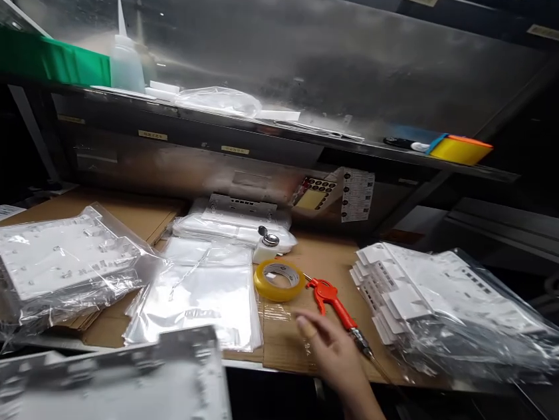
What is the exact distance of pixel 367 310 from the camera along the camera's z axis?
1.615ft

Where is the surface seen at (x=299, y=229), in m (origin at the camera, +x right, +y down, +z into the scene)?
(0.068, 0.093, 0.770)

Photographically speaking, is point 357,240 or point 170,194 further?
point 357,240

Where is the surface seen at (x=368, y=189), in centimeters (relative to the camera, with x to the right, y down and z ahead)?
(26.0, -7.9, 66.5)

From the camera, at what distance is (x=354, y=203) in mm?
673

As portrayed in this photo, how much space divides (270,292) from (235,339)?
0.439 ft

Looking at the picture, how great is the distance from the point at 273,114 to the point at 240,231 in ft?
1.23

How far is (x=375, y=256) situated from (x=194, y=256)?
43.2 cm

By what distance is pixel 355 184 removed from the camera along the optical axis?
0.65 metres

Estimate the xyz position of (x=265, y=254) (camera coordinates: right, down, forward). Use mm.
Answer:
(-36, 145, 502)

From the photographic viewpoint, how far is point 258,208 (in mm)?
694

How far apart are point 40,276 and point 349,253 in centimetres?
72.4

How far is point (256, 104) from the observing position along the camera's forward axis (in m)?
0.45

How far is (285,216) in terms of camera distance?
2.418ft

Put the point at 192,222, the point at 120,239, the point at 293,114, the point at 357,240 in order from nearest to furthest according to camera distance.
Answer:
1. the point at 120,239
2. the point at 293,114
3. the point at 192,222
4. the point at 357,240

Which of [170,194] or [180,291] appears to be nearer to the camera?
[180,291]

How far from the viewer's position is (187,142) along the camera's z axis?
21.64 inches

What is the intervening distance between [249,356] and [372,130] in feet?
2.29

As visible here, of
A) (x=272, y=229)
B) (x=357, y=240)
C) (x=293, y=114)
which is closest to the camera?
(x=293, y=114)

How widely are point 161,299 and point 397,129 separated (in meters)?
0.75

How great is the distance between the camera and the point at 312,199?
27.86 inches

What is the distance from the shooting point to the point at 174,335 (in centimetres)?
20.9

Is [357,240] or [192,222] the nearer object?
[192,222]
